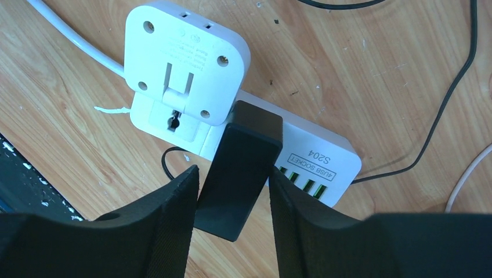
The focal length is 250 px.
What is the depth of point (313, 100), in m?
0.18
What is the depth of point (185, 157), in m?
0.21
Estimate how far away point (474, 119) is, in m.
0.17
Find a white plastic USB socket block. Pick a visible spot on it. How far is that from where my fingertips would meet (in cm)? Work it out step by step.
Where the fingertips would meet: pixel (233, 170), depth ≈ 14.9 cm
White plastic USB socket block: pixel (188, 56), depth ≈ 12.6 cm
Ahead = object depth - fingertip depth = 12.6 - 14.9 = -2.3 cm
Right of the fingertips ≈ -2.2 cm
Down from the fingertips ≈ -6.1 cm
Total distance = √(ahead² + right² + down²) = √((-2.3)² + (-2.2)² + (-6.1)²) = 6.9 cm
